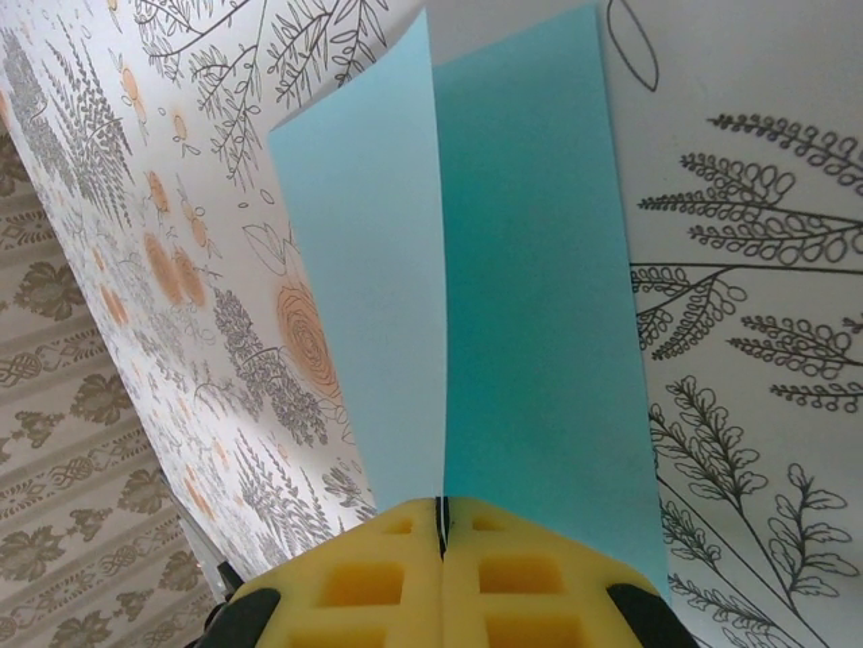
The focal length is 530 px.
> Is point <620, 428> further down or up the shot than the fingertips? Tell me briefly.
In the shot, point <620, 428> appears further up.
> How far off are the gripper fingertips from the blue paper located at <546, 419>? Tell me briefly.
Around 3 cm to the blue paper located at <546, 419>.
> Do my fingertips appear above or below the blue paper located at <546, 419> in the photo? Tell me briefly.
The fingertips appear below the blue paper located at <546, 419> in the photo.
